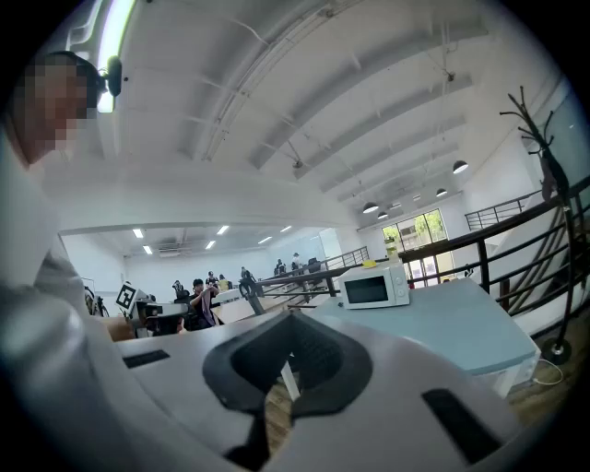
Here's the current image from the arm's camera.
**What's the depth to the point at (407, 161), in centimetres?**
393.8 cm

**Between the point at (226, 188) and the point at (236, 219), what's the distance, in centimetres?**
68.2 cm

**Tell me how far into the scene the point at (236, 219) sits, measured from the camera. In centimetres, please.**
248.2 cm

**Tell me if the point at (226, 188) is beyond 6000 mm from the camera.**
no

